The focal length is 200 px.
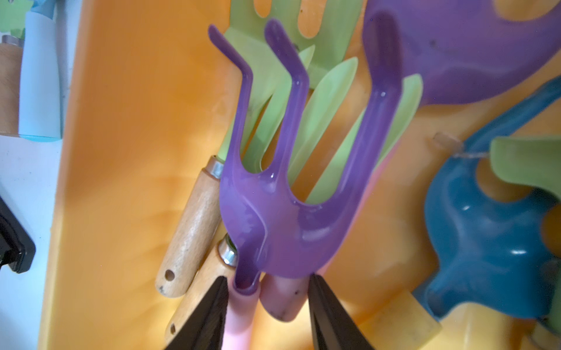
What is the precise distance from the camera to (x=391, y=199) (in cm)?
10.6

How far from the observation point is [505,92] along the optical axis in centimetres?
7.9

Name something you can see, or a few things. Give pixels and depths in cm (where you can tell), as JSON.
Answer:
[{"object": "purple rake", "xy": [273, 218]}, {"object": "pink handle", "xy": [239, 318], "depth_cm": 9.7}]

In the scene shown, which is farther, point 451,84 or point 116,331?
point 116,331

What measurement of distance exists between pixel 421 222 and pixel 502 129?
4.8 centimetres

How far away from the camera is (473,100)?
0.284ft

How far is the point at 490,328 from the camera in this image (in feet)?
0.314

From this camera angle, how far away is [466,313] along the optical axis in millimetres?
99

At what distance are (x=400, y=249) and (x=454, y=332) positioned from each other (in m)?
0.045

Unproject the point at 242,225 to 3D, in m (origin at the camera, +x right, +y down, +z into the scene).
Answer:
(-0.015, 0.024, 0.101)

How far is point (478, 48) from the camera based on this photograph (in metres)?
0.078

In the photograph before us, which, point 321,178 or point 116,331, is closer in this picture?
point 321,178

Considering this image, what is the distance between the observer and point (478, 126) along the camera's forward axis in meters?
0.087

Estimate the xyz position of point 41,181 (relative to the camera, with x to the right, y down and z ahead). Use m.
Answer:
(-0.232, 0.007, 0.197)

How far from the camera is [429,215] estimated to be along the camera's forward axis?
0.091 metres

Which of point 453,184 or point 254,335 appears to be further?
point 254,335

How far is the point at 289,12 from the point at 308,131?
0.062m

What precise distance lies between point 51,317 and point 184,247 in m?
0.065
